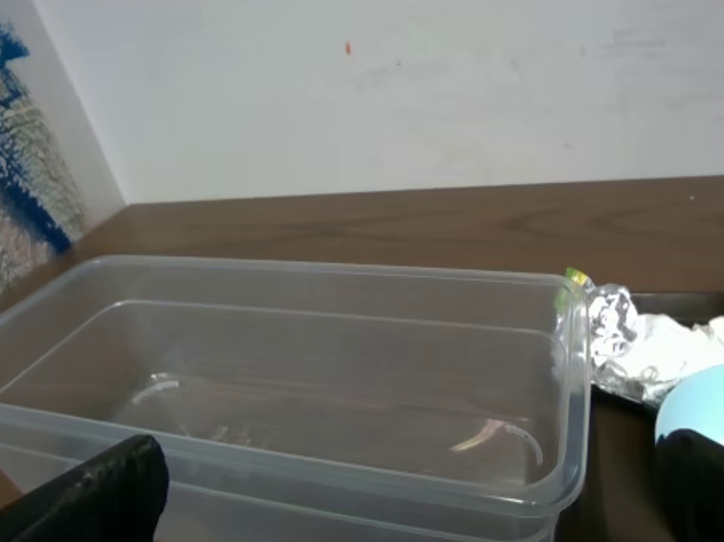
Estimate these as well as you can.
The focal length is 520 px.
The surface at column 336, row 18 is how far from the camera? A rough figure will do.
~22in
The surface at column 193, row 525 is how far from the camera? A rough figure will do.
~10in
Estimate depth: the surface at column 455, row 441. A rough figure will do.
~12in
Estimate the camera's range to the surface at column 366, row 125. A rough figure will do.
~24in
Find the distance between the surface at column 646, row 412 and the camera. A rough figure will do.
~11in
